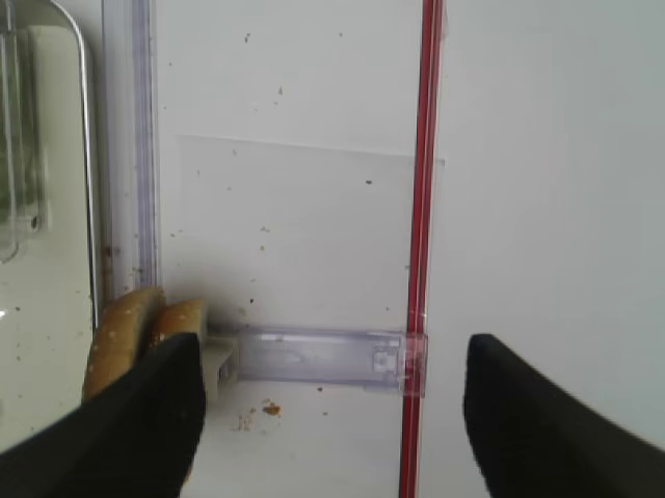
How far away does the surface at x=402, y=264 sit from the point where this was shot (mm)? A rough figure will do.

301 mm.

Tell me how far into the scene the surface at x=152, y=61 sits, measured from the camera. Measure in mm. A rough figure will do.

292 mm.

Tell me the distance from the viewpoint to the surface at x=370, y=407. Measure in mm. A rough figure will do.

316 mm.

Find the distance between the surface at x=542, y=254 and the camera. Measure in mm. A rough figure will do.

295 mm.

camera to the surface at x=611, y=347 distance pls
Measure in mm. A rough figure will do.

301 mm.

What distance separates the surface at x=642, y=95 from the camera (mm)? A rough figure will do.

279 mm.

